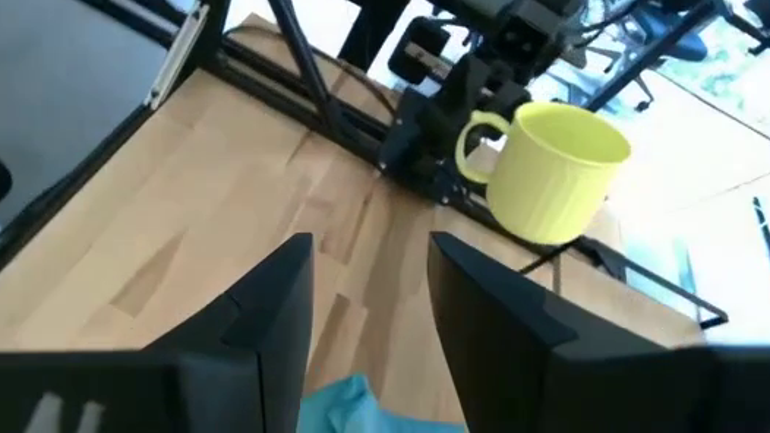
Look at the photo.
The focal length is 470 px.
**How much is the width of the yellow mug at column 536, row 208 in meters? Just the number.**
0.124

**Who's closer to the camera, the yellow mug at column 536, row 208 or the blue cloth at column 341, row 410?**
yellow mug

